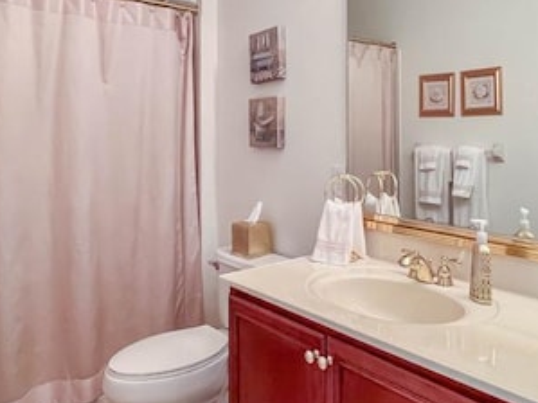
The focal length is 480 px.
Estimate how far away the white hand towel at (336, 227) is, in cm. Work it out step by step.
Edges: (338, 199), (338, 264)
True size: about 22.0 cm
Size in the image = 264 - 199 = 65 px
Depth = focal length * true size / size in the image = 480 * 22.0 / 65 = 162.5 cm
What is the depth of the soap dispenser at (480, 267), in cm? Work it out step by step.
Edges: (481, 218), (481, 304)
True size: about 22.5 cm
Size in the image = 304 - 218 = 86 px
Depth = focal length * true size / size in the image = 480 * 22.5 / 86 = 125.6 cm
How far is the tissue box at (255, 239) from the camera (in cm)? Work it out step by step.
Edges: (231, 239), (274, 239)
True size: about 18.7 cm
Size in the image = 274 - 231 = 43 px
Depth = focal length * true size / size in the image = 480 * 18.7 / 43 = 208.7 cm
